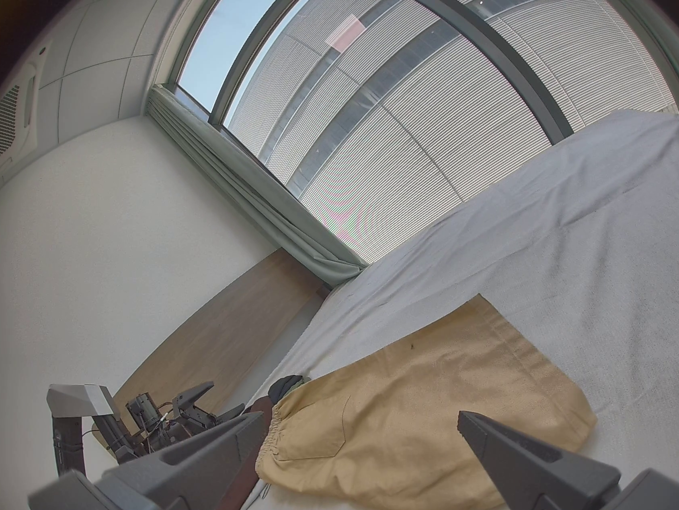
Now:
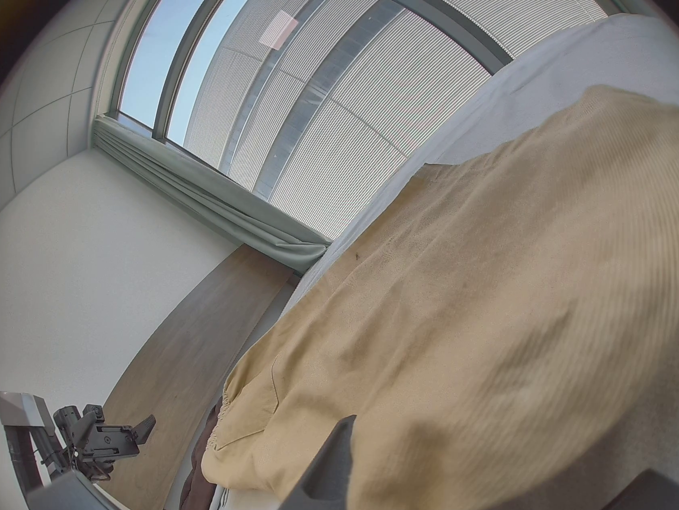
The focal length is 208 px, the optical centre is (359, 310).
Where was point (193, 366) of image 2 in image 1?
[220, 358]
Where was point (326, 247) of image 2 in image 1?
[360, 270]
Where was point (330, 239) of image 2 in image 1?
[365, 262]
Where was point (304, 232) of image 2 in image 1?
[341, 250]
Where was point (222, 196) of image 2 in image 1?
[271, 200]
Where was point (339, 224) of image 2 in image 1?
[374, 244]
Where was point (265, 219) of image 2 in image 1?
[307, 231]
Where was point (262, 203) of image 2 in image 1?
[306, 213]
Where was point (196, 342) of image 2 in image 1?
[226, 336]
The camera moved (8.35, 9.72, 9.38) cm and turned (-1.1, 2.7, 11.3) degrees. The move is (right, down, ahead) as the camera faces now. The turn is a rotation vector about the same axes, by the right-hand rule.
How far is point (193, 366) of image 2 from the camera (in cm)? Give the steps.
In image 1: (220, 358)
Lens distortion: too large to triangulate
Estimated depth ≈ 74.1 cm
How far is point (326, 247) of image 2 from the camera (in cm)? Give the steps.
In image 1: (360, 270)
Lens distortion: small
Corrected for the turn = (360, 270) rotated by (1.1, -2.7, -11.3) degrees = (342, 267)
Disparity in y = 267 - 247 = 20 px
Pixels from centre = 267 - 310 = -43 px
Depth = (focal length * move down - pixels from centre * move ahead) / disparity = (208 * 9.72 - (-43) * 9.38) / 20 = (2021.76 - (-403.34)) / 20 = 2425.1 / 20 = 121.3 cm
